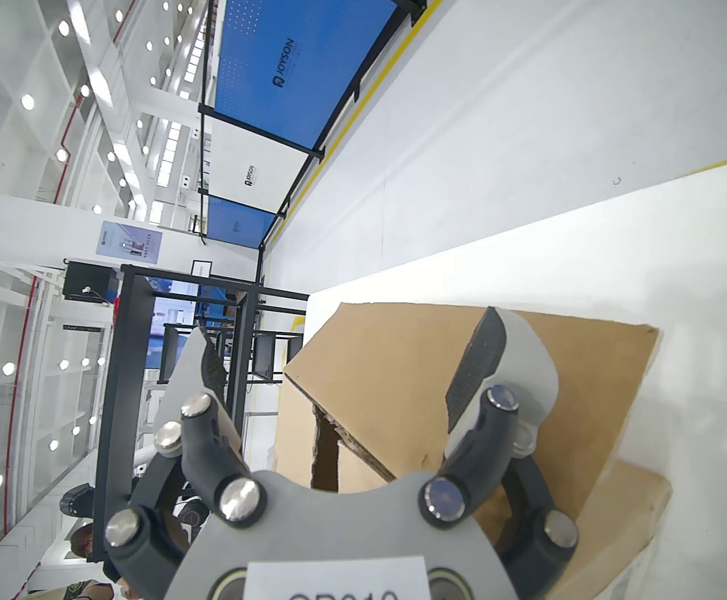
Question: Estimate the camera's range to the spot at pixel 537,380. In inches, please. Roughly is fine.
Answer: approx. 3 in

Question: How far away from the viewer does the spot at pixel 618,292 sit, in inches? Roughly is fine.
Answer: approx. 7 in

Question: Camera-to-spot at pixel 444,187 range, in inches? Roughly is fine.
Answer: approx. 49 in

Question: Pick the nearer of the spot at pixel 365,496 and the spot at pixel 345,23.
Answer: the spot at pixel 365,496

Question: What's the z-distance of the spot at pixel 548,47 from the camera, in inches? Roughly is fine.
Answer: approx. 33 in

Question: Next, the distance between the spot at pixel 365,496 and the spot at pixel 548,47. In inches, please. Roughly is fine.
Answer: approx. 55 in

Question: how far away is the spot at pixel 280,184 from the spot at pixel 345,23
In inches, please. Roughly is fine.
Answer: approx. 73 in

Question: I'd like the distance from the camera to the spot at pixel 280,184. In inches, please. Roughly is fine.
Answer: approx. 128 in

